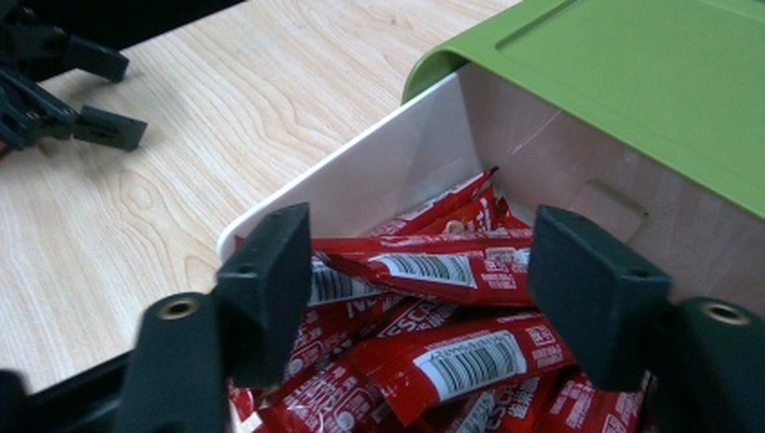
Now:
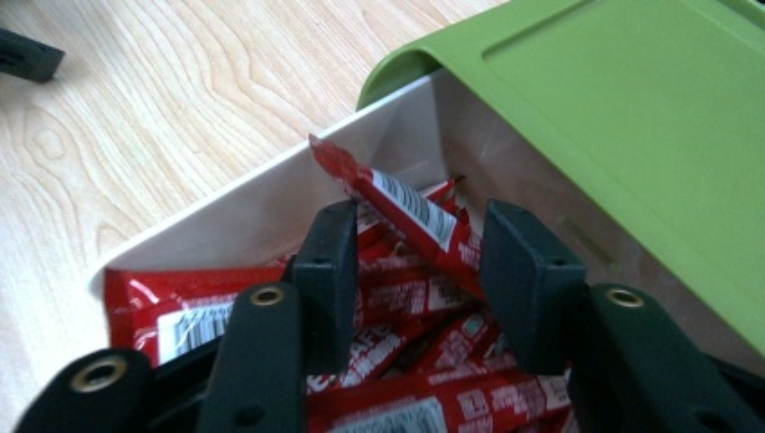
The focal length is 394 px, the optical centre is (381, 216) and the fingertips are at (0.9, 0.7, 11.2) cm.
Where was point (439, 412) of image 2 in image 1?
[512, 339]
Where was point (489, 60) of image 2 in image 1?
[503, 50]
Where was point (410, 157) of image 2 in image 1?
[445, 157]
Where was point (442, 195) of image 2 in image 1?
[480, 186]
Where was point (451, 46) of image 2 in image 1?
[471, 43]
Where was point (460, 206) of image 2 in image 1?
[498, 197]
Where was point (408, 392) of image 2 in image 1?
[482, 328]
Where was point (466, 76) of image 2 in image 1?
[488, 64]
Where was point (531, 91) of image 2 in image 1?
[543, 68]
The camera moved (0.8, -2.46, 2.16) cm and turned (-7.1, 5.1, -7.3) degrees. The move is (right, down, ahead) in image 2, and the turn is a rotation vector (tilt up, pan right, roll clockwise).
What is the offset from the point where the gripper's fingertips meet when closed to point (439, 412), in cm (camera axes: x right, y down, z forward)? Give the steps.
In image 1: (512, 339)
Lens distortion: small
With the camera's turn undone = (512, 339) rotated by (7.1, -5.1, 7.3) degrees = (458, 298)
Shift in y = 298 - 412 = -114 px
Pixels from centre = 298 - 216 = 82 px
Depth = (focal length × move down - pixels from centre × move ahead) / shift = (394 × (-2.46) - 82 × 2.16) / (-114) = (-969.24 - 177.12) / (-114) = -1146.36 / (-114) = 10.1 cm
Right of the camera = (x - centre x) × depth / focal length = (439 - 381) × 10.1 / 394 = 1.5 cm
Down from the camera = (y - centre y) × depth / focal length = (412 - 216) × 10.1 / 394 = 5.0 cm
Offset = (right, down, depth) - fingertips = (1.5, 5.0, 10.1) - (0.9, 0.7, 11.2) = (0.6, 4.3, -1.1) cm
Is that point where the fingertips would close? no
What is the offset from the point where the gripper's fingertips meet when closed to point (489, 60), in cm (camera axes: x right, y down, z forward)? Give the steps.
In image 1: (503, 50)
Lens distortion: small
With the camera's turn undone = (503, 50) rotated by (7.1, -5.1, 7.3) degrees = (495, 10)
Shift in y = 10 - 60 = -50 px
Pixels from centre = 10 - 216 = -206 px
Depth = (focal length × move down - pixels from centre × move ahead) / shift = (394 × (-2.46) - (-206) × 2.16) / (-50) = (-969.24 - (-444.96)) / (-50) = -524.28 / (-50) = 10.5 cm
Right of the camera = (x - centre x) × depth / focal length = (489 - 381) × 10.5 / 394 = 2.9 cm
Down from the camera = (y - centre y) × depth / focal length = (60 - 216) × 10.5 / 394 = -4.2 cm
Offset = (right, down, depth) - fingertips = (2.9, -4.2, 10.5) - (0.9, 0.7, 11.2) = (2.0, -4.9, -0.7) cm
Is that point where the fingertips would close? no
